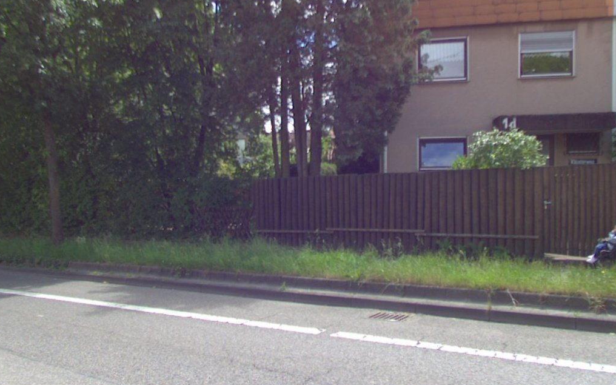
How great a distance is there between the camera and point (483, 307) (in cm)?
800

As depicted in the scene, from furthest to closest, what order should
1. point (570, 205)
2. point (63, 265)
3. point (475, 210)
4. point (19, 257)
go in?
1. point (19, 257)
2. point (63, 265)
3. point (475, 210)
4. point (570, 205)

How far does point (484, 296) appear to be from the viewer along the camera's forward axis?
26.6 feet

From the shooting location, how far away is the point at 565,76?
16.5 meters

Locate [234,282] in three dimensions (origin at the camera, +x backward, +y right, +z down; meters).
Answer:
(-10.52, -1.28, 1.54)

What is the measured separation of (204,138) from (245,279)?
8.47 meters

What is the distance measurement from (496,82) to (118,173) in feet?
38.0

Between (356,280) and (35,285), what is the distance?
6.79 m

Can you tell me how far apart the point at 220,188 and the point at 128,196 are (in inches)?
148

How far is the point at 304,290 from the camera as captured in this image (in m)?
9.61

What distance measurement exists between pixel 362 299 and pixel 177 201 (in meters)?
9.66

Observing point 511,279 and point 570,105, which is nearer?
point 511,279

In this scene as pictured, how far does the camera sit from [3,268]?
1434cm

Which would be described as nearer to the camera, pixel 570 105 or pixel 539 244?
pixel 539 244

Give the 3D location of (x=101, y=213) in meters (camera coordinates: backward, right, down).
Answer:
(-22.50, -7.80, 0.78)

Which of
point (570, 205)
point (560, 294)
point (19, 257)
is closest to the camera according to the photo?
point (560, 294)

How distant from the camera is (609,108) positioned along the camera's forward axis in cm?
1634

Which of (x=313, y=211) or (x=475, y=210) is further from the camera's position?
(x=313, y=211)

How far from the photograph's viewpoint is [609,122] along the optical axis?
15.1 metres

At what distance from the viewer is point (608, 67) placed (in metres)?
16.3

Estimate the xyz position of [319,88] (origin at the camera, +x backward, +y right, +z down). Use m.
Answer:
(-13.13, 0.23, -2.19)

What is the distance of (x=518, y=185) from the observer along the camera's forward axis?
37.5 ft

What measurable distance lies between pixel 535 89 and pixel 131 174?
38.6ft
